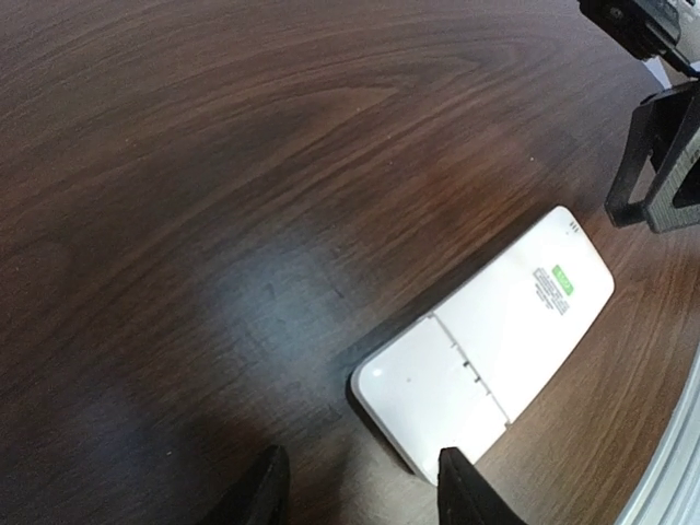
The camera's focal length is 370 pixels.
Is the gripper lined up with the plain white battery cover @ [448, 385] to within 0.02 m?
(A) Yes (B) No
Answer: (B) No
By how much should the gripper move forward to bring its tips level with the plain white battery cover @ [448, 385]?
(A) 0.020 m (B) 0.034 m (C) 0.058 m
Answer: (B) 0.034 m
